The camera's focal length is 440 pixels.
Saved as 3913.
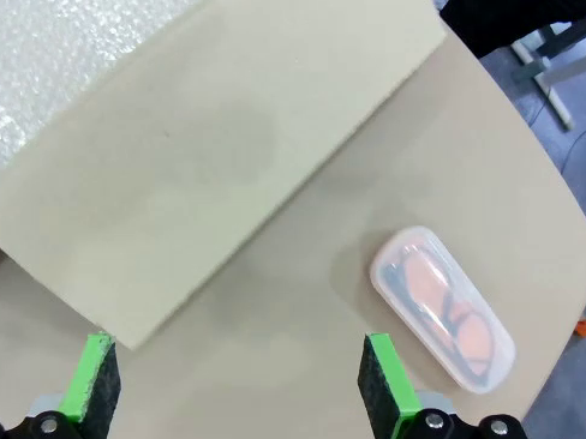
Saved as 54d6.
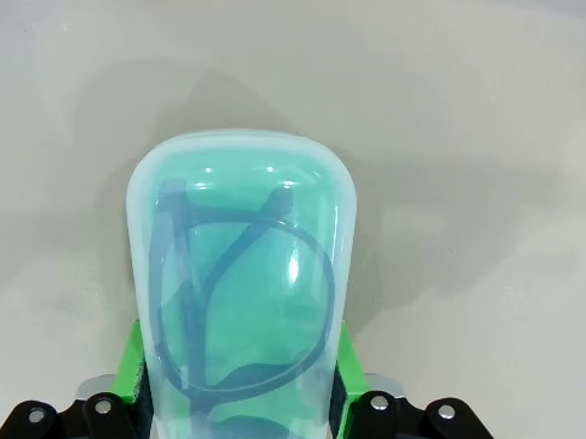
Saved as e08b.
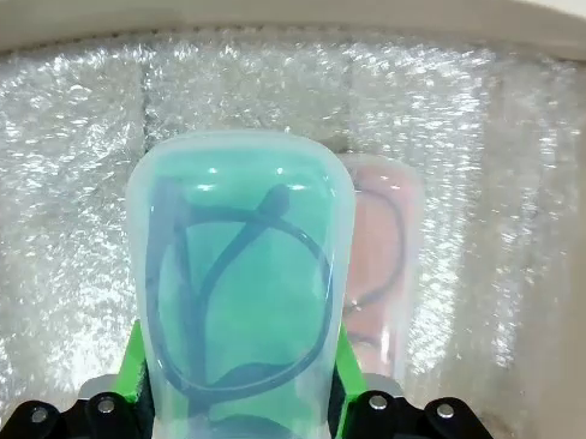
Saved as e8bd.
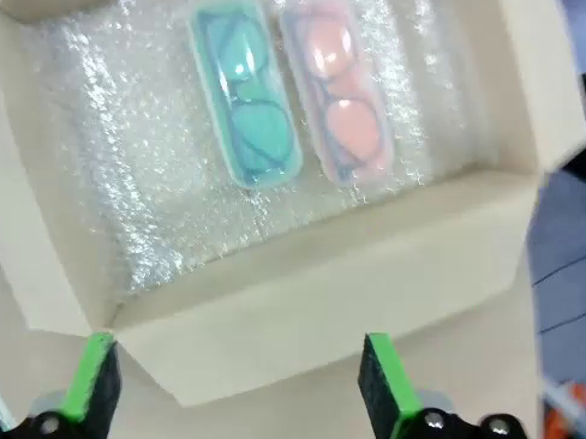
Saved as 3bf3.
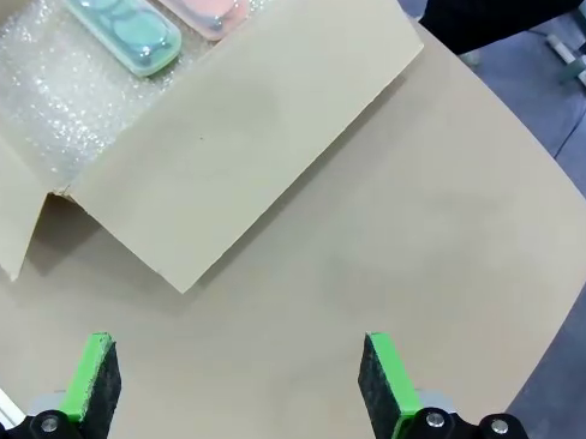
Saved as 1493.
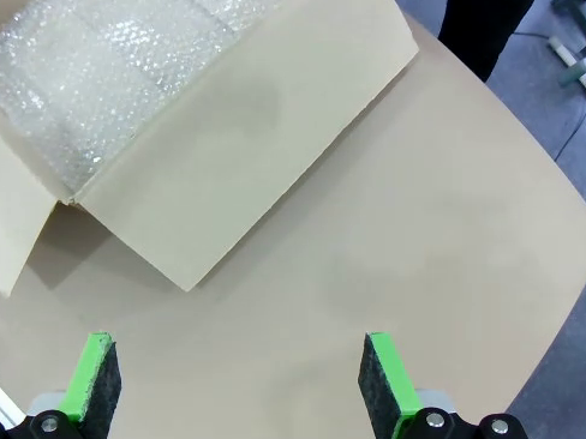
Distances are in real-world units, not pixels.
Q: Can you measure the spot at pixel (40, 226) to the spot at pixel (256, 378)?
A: About 23.4 cm
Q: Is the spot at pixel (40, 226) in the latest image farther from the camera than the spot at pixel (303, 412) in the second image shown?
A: Yes
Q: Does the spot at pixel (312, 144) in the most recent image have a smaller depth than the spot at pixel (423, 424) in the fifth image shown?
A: No
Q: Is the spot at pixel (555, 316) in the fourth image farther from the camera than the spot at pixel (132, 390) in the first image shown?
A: Yes
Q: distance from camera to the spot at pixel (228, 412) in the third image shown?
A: About 11.5 cm
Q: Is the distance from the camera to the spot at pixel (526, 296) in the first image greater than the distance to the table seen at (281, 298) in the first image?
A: Yes
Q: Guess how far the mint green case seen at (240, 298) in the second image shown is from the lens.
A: About 11.2 cm
